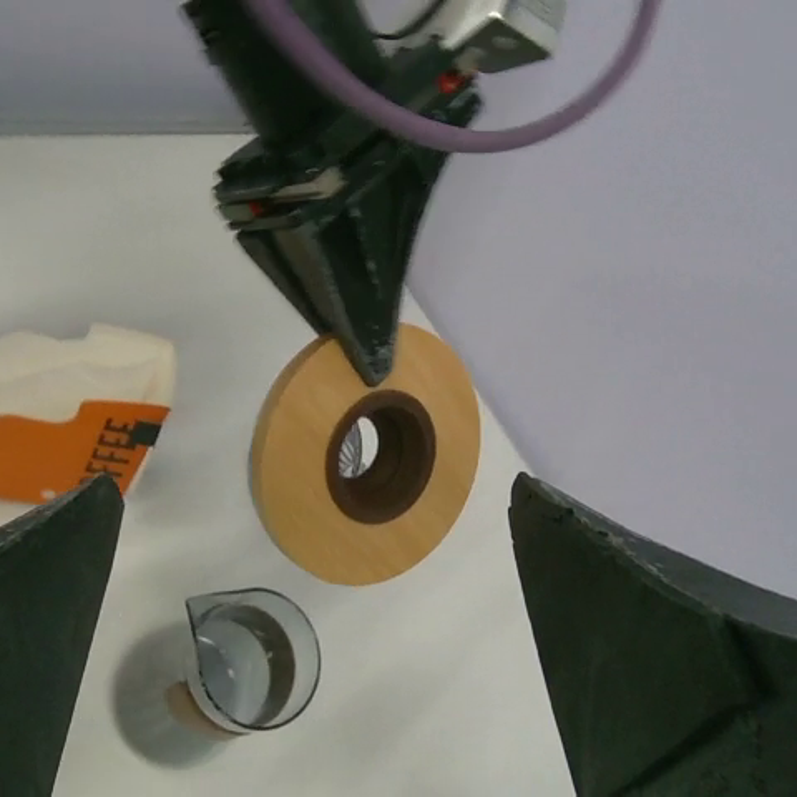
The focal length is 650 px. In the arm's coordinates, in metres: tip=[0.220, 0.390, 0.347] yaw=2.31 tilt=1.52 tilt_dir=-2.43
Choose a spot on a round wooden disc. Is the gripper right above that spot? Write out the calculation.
Round wooden disc: at (359, 530)
Going straight down, the gripper lands at: (18, 729)
Gap right in the image ≈ 0.088 m
Gap up in the image ≈ 0.058 m
Image right, in the arm's axes = (cos(yaw), sin(yaw)) = (cos(2.31), sin(2.31)) = (-0.674, 0.739)
Image up, in the arm's axes = (-sin(yaw), cos(yaw)) = (-0.739, -0.674)
Move = gap right · image right + gap up · image up = 0.088 · (-0.674, 0.739) + 0.058 · (-0.739, -0.674) = (-0.102, 0.026) m
Target = tip + move = (0.220, 0.390) + (-0.102, 0.026) = (0.118, 0.416) m
Length of the move = √((-0.102)² + 0.026²) = 0.105 m
Lined up (within 0.02 m)? 0.105 ≥ 0.02, so no
